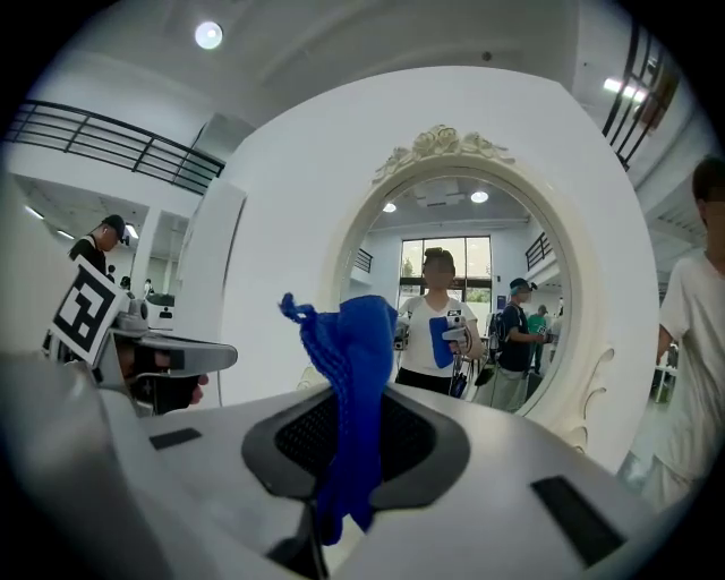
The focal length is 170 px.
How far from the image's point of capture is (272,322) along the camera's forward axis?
0.507 m

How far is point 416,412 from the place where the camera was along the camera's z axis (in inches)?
2.43

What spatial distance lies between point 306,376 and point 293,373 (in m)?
0.062

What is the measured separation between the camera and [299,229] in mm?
488

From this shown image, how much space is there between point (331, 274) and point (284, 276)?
0.673 feet

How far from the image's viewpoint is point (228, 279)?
0.821 m

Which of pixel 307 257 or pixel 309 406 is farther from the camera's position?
pixel 307 257

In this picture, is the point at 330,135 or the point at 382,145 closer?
the point at 382,145

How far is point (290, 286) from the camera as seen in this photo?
472 mm

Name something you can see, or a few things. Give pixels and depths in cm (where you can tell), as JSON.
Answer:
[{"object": "cloth", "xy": [354, 375], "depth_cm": 8.3}, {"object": "mirror", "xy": [476, 296]}]

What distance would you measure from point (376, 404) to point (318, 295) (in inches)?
13.17

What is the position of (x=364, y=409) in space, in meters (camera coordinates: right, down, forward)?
(0.000, 0.059, 0.077)

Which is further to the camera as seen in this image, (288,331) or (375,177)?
(288,331)

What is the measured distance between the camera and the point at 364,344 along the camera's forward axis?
8.9 centimetres

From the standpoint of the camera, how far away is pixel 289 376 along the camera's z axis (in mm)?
434

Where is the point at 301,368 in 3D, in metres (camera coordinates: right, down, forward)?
(-0.160, 0.198, 0.410)

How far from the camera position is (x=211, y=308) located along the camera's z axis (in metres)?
0.809

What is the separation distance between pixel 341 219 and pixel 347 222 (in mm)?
24
